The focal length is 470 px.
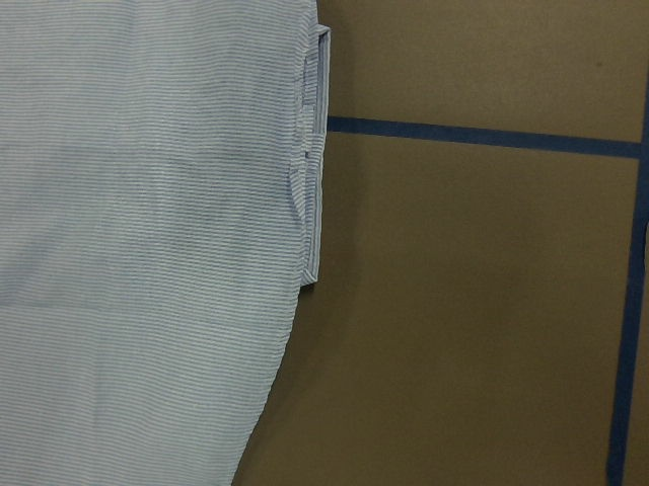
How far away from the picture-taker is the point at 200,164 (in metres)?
0.292

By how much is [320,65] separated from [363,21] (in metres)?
0.041

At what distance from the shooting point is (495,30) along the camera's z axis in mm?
296

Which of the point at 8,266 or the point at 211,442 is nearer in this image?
the point at 211,442

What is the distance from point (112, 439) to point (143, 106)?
21.4cm

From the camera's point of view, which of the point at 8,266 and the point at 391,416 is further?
the point at 8,266

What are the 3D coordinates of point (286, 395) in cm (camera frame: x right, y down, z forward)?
(-2.5, 9.7, 29.4)

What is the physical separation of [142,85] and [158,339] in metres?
0.164

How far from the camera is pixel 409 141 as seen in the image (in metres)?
0.297

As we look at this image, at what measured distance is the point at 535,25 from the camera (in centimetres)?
29.3

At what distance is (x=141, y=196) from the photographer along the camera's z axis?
295 mm

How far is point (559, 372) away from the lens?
0.912ft

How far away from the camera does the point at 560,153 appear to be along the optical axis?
0.286 meters

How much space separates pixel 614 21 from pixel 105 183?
13.14 inches

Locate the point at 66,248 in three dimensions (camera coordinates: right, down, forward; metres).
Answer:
(-0.166, 0.005, 0.300)

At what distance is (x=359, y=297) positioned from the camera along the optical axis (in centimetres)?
29.3

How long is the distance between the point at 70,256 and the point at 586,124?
0.333 meters

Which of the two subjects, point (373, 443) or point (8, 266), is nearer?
point (373, 443)

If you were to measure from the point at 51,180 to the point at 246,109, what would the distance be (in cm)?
13.7

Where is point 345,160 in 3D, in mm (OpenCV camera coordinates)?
(13, -52, 301)

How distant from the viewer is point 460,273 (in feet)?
0.944
